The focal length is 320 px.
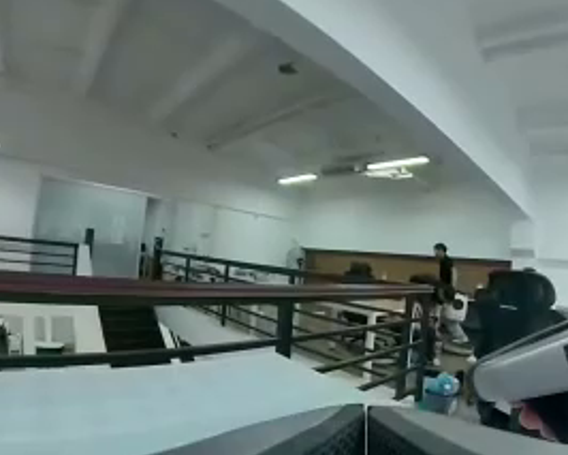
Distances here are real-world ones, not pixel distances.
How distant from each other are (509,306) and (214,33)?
3991 millimetres

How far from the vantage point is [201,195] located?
21.240 ft

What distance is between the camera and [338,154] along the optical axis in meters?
5.891

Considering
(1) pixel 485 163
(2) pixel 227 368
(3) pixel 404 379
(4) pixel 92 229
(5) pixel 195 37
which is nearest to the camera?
(2) pixel 227 368

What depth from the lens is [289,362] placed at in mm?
1066

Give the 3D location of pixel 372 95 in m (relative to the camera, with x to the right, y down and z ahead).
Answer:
(0.512, -0.821, 1.853)

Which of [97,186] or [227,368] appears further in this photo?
[97,186]

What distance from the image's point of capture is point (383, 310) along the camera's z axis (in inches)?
101.28

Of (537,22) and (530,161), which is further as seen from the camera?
(530,161)

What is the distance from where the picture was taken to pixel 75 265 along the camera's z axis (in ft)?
18.535

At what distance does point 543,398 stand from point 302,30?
63.84 inches

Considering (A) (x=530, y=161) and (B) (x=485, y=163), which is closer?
(B) (x=485, y=163)

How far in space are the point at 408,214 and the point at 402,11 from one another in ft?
13.289

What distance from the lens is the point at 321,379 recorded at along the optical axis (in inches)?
36.27

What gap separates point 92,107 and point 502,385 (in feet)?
22.189

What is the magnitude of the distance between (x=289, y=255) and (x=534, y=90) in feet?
16.143

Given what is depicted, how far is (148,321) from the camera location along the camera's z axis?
527.3 centimetres

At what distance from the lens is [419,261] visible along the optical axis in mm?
5226

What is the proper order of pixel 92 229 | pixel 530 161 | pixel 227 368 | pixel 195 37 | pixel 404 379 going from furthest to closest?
pixel 92 229 → pixel 530 161 → pixel 195 37 → pixel 404 379 → pixel 227 368

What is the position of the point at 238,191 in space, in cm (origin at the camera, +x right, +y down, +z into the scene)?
(-91.9, -72.1, 655.5)

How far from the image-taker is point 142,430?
555mm

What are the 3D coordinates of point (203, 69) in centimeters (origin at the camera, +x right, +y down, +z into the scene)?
(-115.6, -215.6, 433.0)

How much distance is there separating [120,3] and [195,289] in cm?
374.8
